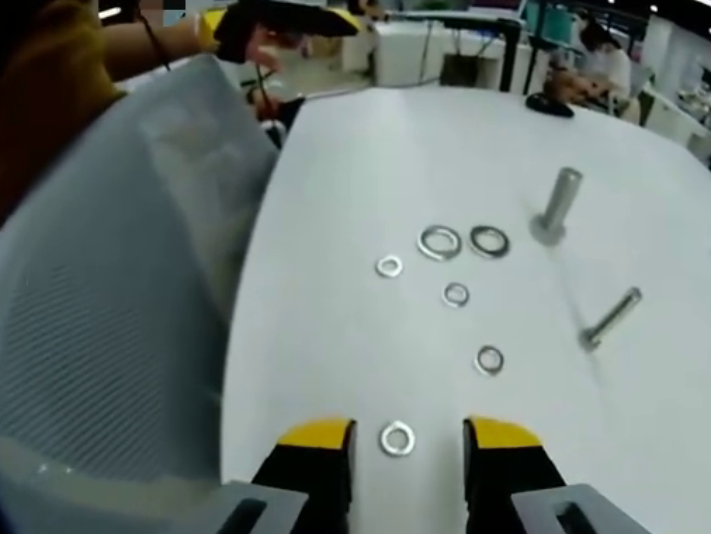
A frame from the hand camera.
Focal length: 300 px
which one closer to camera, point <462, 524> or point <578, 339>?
Point <462, 524>
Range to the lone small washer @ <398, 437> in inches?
5.4 inches
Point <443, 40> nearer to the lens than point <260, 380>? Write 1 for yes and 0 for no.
0
